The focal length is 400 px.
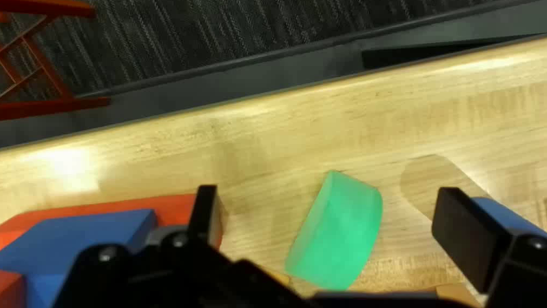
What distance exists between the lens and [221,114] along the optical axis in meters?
0.27

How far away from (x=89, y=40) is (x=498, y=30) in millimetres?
1170

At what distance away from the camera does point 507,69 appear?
0.846 ft

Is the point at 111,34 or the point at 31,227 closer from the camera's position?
the point at 31,227

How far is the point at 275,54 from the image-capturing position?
1.16 m

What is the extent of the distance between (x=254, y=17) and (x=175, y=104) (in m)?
0.35

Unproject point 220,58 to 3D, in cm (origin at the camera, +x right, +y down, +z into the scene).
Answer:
(-15.7, -28.0, 116.4)

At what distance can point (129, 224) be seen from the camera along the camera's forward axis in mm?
222

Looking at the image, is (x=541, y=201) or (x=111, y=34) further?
(x=111, y=34)

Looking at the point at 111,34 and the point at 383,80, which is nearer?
the point at 383,80

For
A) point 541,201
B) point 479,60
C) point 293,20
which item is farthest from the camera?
point 293,20

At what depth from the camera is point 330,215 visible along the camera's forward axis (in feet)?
0.81

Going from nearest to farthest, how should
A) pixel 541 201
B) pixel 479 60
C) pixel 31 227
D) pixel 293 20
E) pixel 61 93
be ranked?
pixel 31 227 < pixel 479 60 < pixel 541 201 < pixel 61 93 < pixel 293 20

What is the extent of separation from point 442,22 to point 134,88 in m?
0.91

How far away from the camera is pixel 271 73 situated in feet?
3.86

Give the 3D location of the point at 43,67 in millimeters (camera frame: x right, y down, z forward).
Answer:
(-599, -225, 1005)

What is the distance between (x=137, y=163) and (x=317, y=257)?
0.457ft

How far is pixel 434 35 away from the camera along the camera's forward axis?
1.15m

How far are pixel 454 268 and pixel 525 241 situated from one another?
19.1cm

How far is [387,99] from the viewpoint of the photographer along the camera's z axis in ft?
0.86

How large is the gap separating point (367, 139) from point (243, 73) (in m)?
0.95

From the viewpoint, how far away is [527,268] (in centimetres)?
9.9

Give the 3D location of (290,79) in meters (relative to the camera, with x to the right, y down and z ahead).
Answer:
(0.050, -0.220, 1.183)
